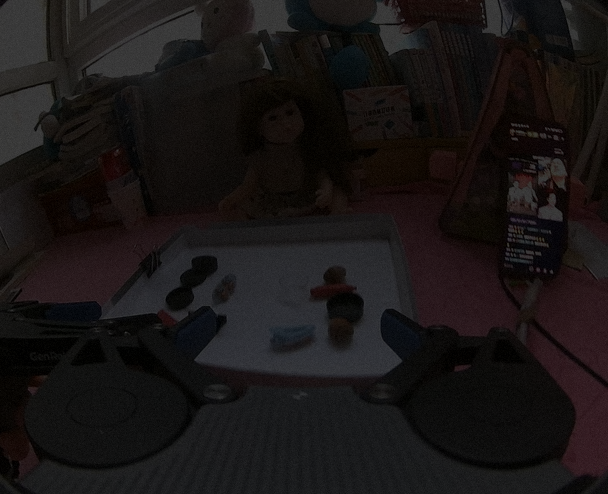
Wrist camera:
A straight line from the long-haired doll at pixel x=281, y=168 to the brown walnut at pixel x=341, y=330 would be 29.2 centimetres long.
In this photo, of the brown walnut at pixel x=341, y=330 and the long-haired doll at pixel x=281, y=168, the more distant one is the long-haired doll.
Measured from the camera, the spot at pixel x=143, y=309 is 28.7 centimetres away.
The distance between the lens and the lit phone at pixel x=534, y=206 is 21.6 centimetres.
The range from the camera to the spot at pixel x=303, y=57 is 46.4 centimetres.
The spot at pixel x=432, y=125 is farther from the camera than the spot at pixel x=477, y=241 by 13.2 centimetres.
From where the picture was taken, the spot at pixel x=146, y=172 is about 53.4 centimetres away.
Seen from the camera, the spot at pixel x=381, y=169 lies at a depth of 48.4 centimetres.
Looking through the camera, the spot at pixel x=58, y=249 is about 52.7 centimetres away.
